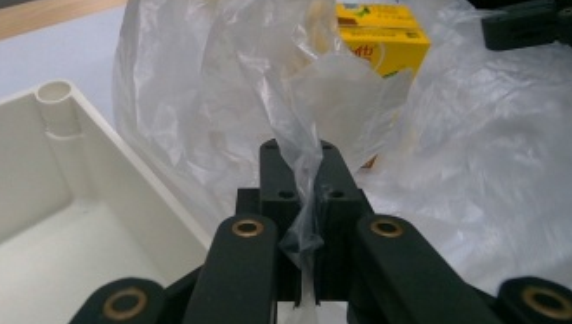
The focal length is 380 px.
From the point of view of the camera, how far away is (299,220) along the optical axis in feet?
0.270

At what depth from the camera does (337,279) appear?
84 millimetres

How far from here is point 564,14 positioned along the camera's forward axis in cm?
22.9

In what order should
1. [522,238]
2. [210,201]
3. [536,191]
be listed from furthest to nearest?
1. [536,191]
2. [522,238]
3. [210,201]

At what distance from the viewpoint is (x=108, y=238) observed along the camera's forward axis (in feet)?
0.698

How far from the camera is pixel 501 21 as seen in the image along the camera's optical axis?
0.823 ft

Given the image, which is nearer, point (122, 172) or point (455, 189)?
point (122, 172)

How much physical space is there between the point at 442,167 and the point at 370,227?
0.706 ft

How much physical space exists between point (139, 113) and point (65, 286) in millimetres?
104

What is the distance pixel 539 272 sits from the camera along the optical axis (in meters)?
0.231

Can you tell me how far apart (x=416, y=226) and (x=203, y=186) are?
0.467ft

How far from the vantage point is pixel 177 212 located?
0.145 meters

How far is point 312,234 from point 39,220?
201mm

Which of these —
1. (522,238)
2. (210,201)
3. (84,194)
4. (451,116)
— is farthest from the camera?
(451,116)

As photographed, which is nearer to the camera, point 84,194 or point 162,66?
point 162,66

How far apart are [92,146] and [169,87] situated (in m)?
0.055

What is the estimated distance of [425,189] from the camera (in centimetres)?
25.8

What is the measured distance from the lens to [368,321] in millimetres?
75

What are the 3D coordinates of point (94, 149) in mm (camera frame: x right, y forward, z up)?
(-100, 188, 6)

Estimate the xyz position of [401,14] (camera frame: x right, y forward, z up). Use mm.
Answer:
(65, 215, 84)

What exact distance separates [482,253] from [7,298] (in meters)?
0.264

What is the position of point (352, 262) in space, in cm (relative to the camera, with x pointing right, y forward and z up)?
(1.4, 8.1, -2.1)
